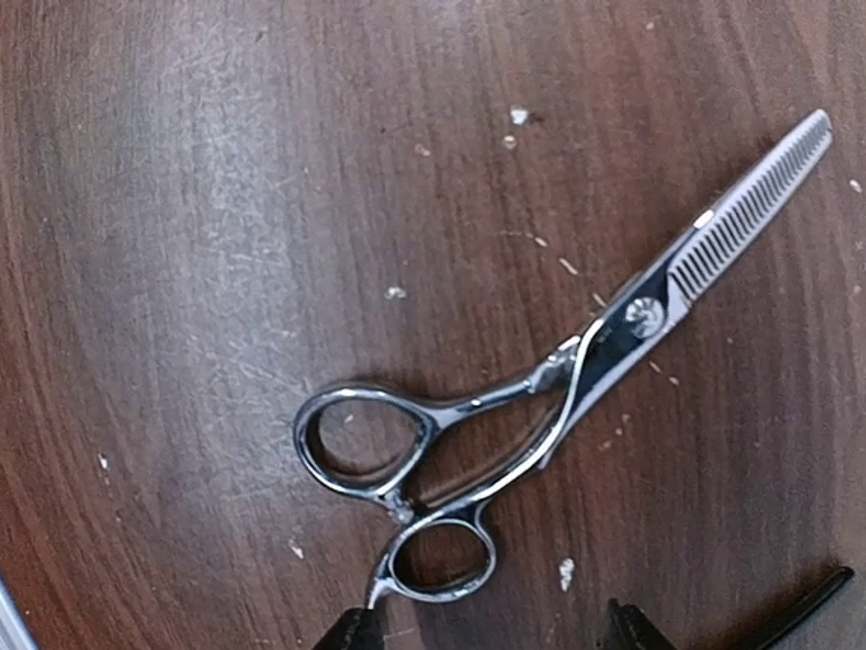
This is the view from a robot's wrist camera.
delta to the scissors (gripper frame)	2.0 cm right, then 4.4 cm up, then 3.5 cm forward
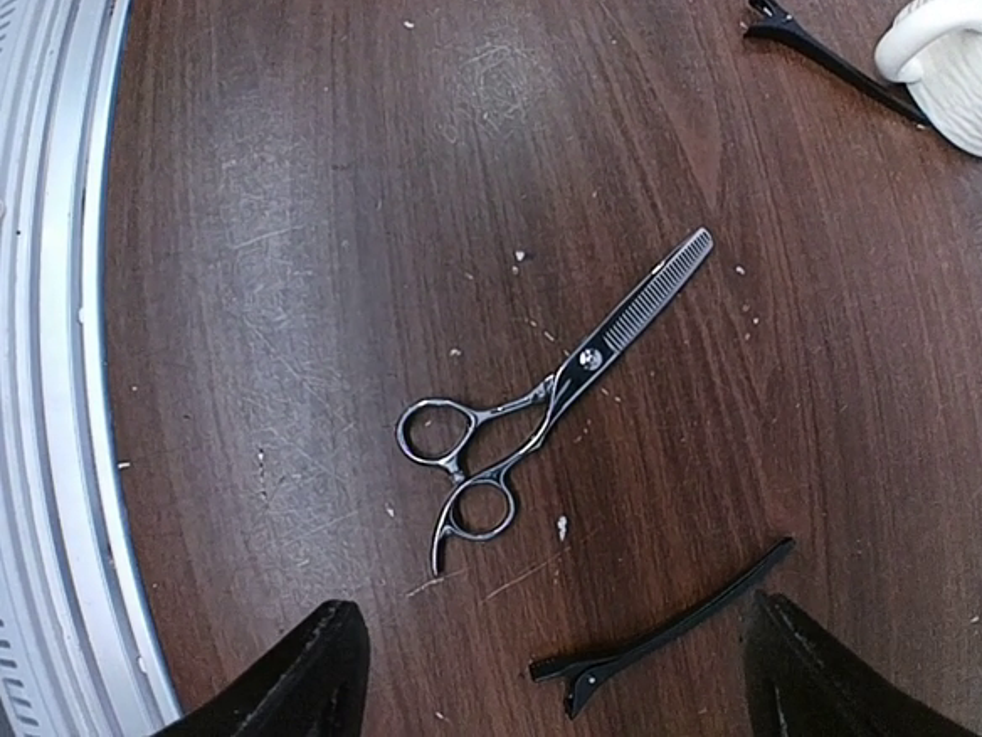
delta to the thin black clip near x=776, y=26 (gripper frame)	10.9 cm right, then 12.8 cm up, then 21.1 cm forward
